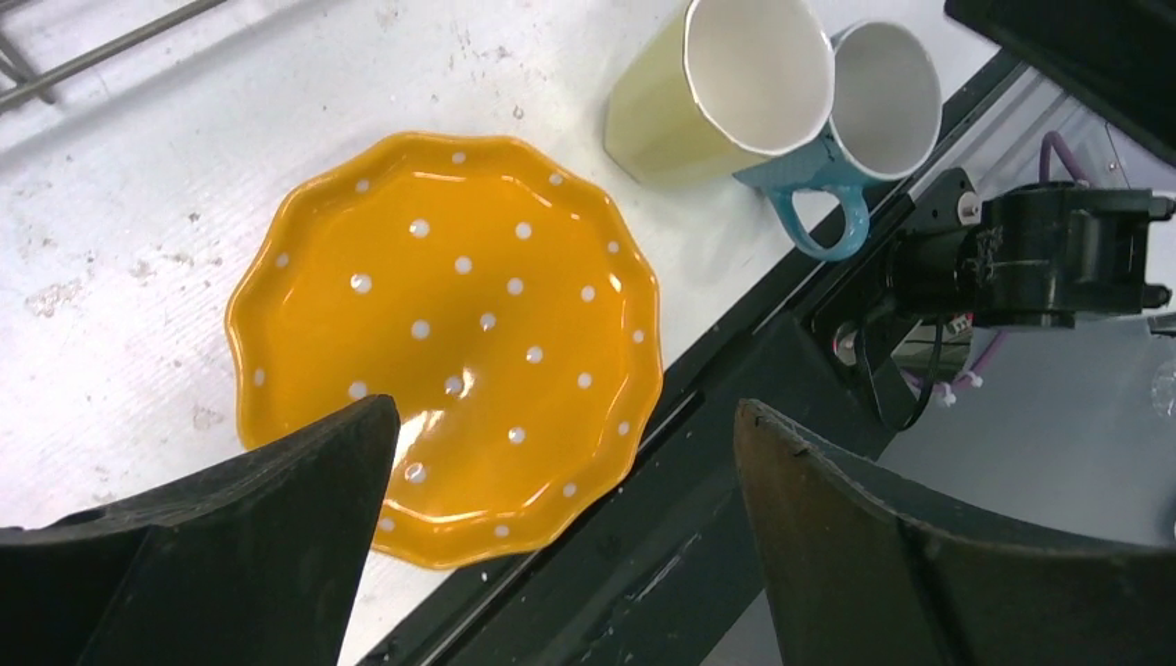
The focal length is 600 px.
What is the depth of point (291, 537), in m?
0.096
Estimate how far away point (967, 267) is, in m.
0.381
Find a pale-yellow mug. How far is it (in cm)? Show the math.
Location: (716, 77)
Edge pixels: (612, 92), (832, 92)
Size in pixels = 832 - 612 = 220 px
Real size ≈ 11.3 cm
Depth = focal length * real size / size in pixels = 600 * 11.3 / 220 = 30.8 cm
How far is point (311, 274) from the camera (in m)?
0.254
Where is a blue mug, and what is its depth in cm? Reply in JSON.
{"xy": [871, 146], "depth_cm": 32.0}
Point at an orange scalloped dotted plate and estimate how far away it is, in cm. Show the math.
Location: (447, 287)
Edge pixels: (269, 233), (632, 458)
Size in pixels = sqrt((632 - 269)^2 + (458 - 233)^2) = 427 px
Real size ≈ 19.3 cm
Depth = focal length * real size / size in pixels = 600 * 19.3 / 427 = 27.1 cm
